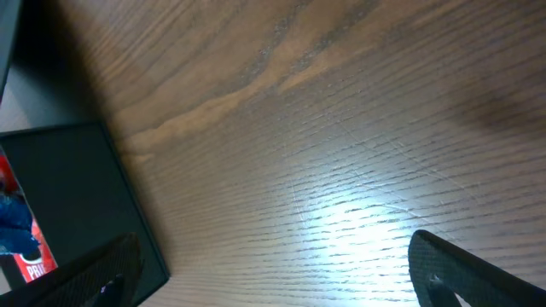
> Estimate, in the real 3D scene, the distance from pixel (275,115) to pixel (208,267). Report lengths in cm. No need to be exact. Leave out the unit.
16
> What's the depth to pixel (215,211)? Report lengths in cm. No need to be exact. Leave out the unit.
22
> Could you check which is nearer to the camera, pixel (44,105) or pixel (13,166)?
pixel (13,166)
> I'd like the distance from the camera to pixel (208,267). Report lengths in cm. No need to be exact. Leave out the unit.
25
> How far does the camera sit from pixel (275,115)? Report lengths in cm. No need to be exact. Leave out the unit.
17
> what depth is pixel (461,95) at
Report lengths in cm. No need to be exact. Leave out the unit.
12
> Between pixel (75,223) and pixel (215,211), what's the distance? Report lengths in cm. No need to be exact. Leave out the unit.
13
> What distance is there between pixel (44,105) and pixel (13,166)? Report lengths in cm. No need to be exact. Leave out the unit.
15
